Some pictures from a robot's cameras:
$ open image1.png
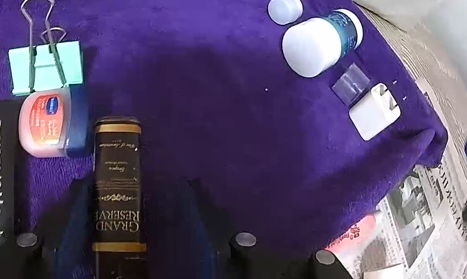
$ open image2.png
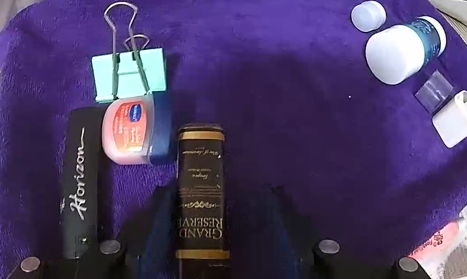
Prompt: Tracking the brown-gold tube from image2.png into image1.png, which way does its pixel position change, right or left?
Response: Left.

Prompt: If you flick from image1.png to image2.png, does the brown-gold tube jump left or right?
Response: Right.

